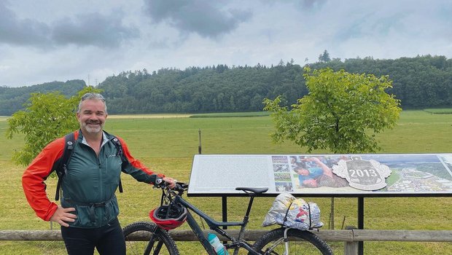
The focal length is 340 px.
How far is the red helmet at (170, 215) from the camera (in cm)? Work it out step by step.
Endpoints: (148, 216), (187, 212)
Physical size ≈ 33.8 cm
Size in pixels = sqrt((187 - 148)^2 + (216 - 212)^2) = 39 px
Depth = focal length * physical size / size in pixels = 340 * 33.8 / 39 = 294.7 cm
